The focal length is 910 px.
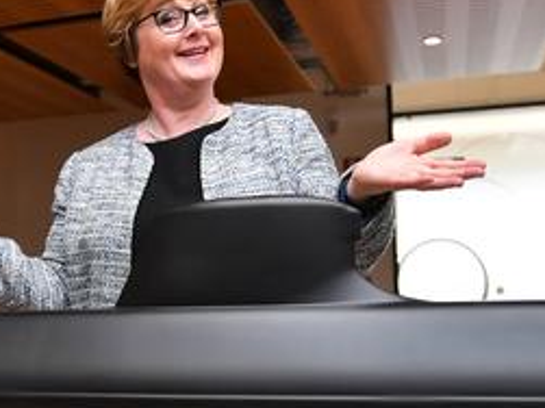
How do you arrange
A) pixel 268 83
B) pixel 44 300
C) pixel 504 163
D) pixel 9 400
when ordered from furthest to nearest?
pixel 504 163
pixel 268 83
pixel 44 300
pixel 9 400

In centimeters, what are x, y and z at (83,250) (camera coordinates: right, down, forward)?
(-25, 6, 121)

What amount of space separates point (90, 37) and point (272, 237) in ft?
12.2

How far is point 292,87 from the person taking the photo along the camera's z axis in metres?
5.55

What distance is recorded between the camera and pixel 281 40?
456 centimetres

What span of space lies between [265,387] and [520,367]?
0.57 feet

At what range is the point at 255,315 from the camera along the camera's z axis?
0.67 metres

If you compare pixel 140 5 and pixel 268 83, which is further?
pixel 268 83

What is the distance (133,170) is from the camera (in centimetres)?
122

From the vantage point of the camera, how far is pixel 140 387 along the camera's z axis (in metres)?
0.68

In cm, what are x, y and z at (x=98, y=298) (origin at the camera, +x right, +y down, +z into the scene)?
(-23, 12, 120)

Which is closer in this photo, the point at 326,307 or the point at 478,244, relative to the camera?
the point at 326,307

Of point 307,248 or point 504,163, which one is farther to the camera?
point 504,163

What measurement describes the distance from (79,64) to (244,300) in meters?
4.20

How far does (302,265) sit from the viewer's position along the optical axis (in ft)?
2.28

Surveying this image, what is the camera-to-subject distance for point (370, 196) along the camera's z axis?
877 mm

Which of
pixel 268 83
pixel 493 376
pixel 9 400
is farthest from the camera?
pixel 268 83

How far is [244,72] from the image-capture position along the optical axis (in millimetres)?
5114

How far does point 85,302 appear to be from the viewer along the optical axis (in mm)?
1214

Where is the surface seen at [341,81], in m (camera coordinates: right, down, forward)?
(0.41, -0.73, 5.40)

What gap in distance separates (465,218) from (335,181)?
5373mm

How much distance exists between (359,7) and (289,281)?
10.9 feet

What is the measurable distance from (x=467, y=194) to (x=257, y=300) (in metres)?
5.89
